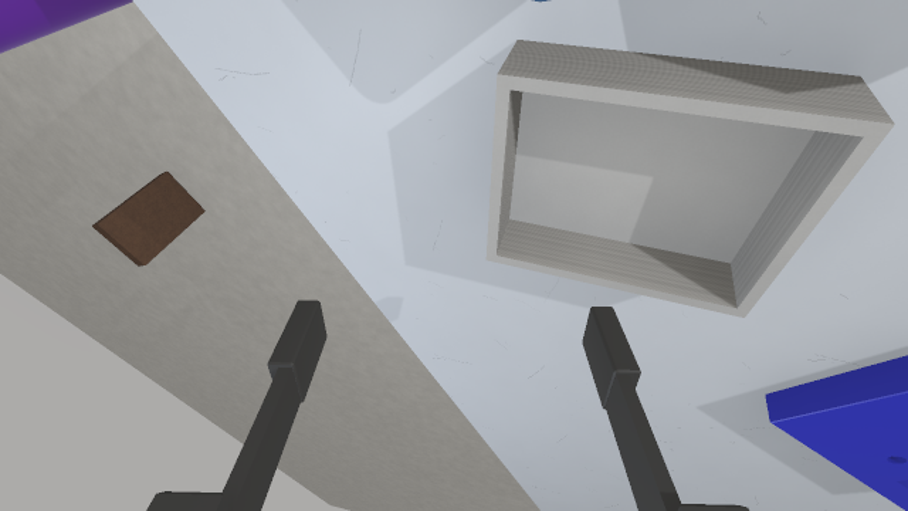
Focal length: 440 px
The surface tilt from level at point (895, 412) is 0°.
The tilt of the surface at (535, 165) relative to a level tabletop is 0°.
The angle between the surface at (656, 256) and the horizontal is 89°.
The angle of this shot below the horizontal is 41°.
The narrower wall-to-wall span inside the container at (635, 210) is 7 cm.
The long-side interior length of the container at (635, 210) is 9 cm.
